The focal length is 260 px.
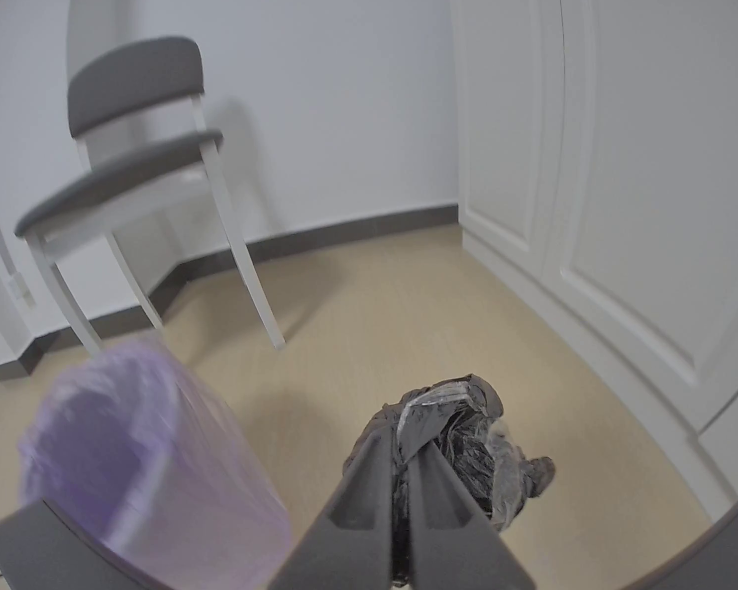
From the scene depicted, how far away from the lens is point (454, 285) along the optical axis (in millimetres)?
656

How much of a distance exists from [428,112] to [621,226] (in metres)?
0.759

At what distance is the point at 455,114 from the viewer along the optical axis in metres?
0.778

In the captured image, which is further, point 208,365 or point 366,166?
point 366,166

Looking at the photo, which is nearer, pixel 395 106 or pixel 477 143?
pixel 477 143

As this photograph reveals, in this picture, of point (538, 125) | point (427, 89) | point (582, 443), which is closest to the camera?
point (582, 443)

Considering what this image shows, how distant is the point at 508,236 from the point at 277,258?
79.9 centimetres

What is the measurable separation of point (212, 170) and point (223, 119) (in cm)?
54.4

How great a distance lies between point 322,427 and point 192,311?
632 millimetres

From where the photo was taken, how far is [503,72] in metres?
0.382

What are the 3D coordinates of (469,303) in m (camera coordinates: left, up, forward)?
(-0.240, -0.021, 0.587)

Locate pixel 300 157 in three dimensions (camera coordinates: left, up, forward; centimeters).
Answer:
(23.7, 45.7, 79.8)

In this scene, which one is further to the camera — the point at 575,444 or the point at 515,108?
the point at 515,108

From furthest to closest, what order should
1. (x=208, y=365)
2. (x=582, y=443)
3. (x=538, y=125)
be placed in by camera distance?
(x=208, y=365), (x=538, y=125), (x=582, y=443)

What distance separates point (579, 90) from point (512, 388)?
1.623ft

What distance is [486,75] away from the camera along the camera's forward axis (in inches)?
17.11

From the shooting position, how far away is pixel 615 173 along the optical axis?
0.241 metres

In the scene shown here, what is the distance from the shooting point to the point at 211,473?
152 millimetres

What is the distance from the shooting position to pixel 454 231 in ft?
3.177

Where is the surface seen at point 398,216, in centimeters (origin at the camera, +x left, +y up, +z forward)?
(-11.0, 30.0, 95.9)

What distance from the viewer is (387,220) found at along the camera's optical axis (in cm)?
96.0

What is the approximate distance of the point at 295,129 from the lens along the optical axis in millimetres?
745

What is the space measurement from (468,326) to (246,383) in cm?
47.6
